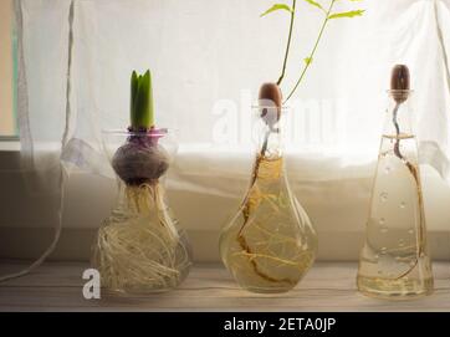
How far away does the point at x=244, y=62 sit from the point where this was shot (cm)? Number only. 87.0
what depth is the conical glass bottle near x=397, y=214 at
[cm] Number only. 79.6
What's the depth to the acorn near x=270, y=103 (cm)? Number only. 78.7
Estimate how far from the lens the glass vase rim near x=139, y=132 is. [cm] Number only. 78.9
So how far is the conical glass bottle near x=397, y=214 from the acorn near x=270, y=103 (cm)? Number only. 13.8
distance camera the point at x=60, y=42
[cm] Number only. 86.7
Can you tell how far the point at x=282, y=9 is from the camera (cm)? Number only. 85.6
